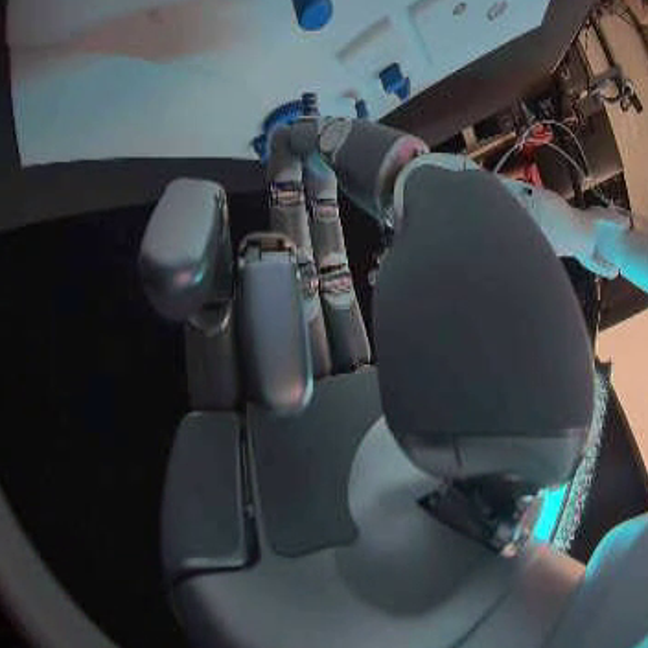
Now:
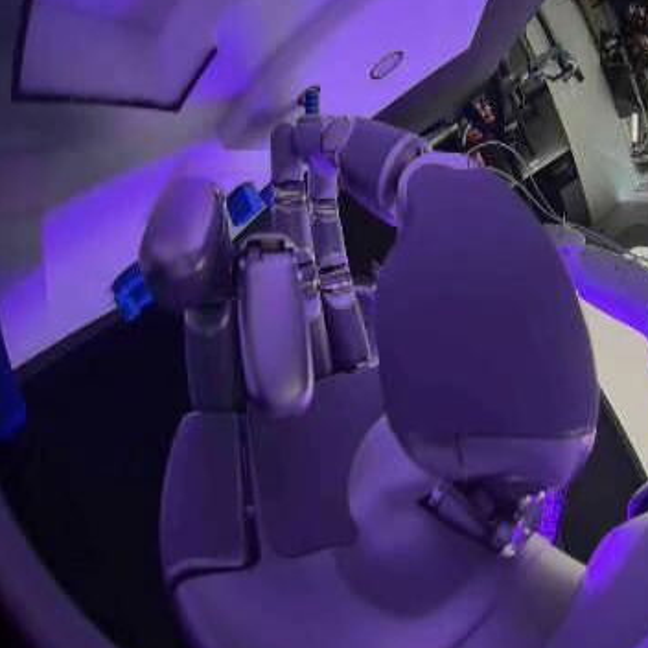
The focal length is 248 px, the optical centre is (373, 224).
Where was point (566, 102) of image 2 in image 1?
[623, 129]
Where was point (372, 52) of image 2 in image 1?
out of view
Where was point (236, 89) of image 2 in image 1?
out of view
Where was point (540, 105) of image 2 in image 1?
[597, 124]
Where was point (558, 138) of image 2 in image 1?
[614, 160]
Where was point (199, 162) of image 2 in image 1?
[392, 25]
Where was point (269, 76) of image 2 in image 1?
out of view
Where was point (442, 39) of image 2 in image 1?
[524, 9]
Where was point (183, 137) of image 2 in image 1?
out of view
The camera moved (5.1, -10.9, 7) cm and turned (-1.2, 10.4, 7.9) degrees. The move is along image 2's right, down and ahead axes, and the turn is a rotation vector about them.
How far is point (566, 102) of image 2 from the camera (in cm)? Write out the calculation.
In image 1: (623, 129)
Lens distortion: too large to triangulate
Depth ~ 211.6 cm
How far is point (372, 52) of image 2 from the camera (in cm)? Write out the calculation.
In image 1: out of view, so can't triangulate
Depth ~ 11.6 cm
